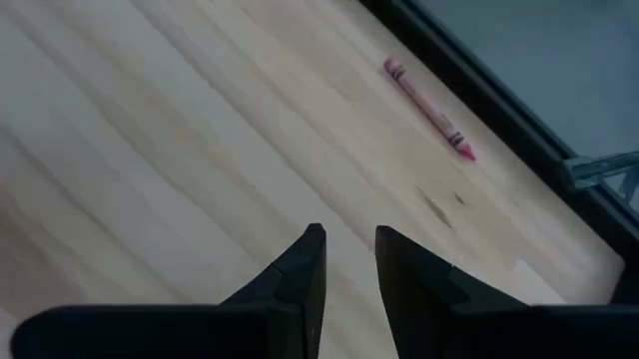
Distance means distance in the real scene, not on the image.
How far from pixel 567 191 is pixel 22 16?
0.35 meters

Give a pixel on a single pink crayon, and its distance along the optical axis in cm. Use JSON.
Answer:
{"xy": [429, 108], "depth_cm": 22.1}

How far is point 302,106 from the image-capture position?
0.20m

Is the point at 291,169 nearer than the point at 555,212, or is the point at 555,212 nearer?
the point at 291,169

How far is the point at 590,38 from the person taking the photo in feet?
5.42

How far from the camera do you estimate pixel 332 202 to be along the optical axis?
187mm

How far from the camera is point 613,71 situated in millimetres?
1618

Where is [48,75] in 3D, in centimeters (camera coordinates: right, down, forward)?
(-14.4, -5.6, 16.9)

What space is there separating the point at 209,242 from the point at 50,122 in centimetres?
10.1

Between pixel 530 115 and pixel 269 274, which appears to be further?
pixel 530 115

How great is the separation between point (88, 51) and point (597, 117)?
1.91 m

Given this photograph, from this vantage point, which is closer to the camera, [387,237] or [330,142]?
[387,237]

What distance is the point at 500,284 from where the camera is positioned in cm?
19.7

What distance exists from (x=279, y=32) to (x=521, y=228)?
0.675 feet

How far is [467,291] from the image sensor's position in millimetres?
63

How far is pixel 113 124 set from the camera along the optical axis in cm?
17.0

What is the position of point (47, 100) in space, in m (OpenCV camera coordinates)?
(-0.141, -0.042, 0.165)

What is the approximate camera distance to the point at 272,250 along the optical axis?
0.17 meters
